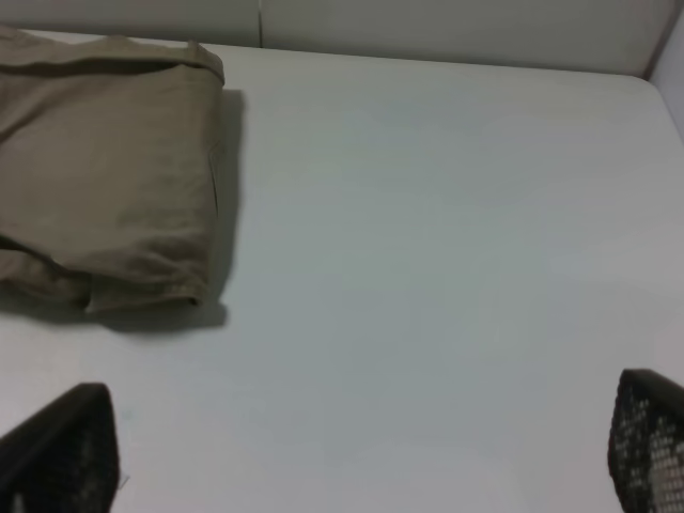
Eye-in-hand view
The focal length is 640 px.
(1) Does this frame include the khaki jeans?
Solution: Yes
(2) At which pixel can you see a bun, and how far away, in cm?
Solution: I can't find the bun in this picture.
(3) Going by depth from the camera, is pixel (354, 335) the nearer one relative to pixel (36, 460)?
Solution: No
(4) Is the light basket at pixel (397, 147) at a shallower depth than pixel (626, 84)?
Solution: I don't see any light basket in this image.
